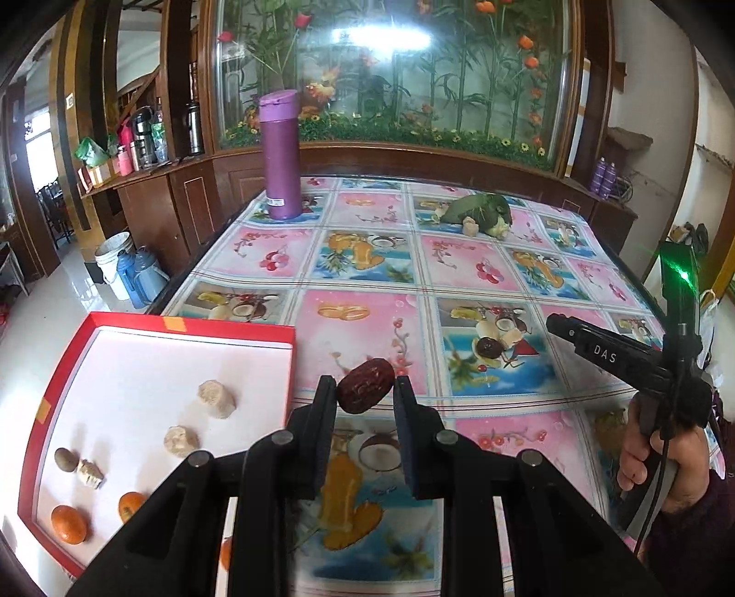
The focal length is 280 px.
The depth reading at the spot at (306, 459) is 6.8 centimetres.
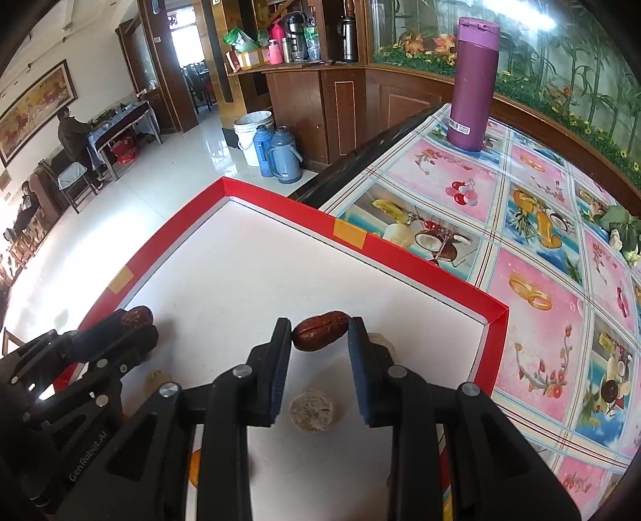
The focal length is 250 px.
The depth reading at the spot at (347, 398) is 12.6 centimetres.
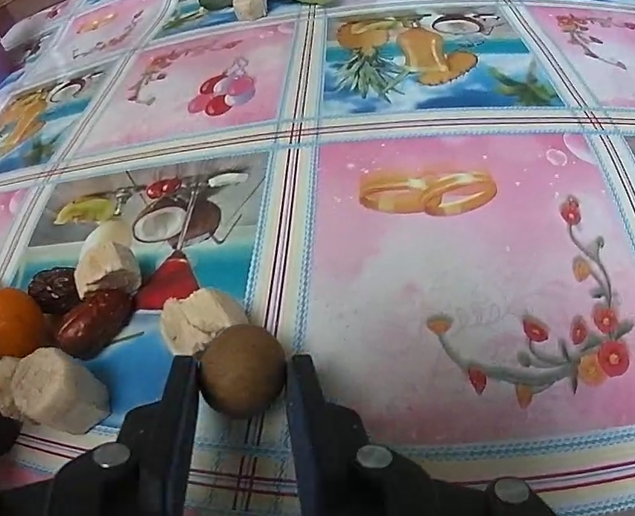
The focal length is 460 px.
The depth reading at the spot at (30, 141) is 26.6 centimetres.
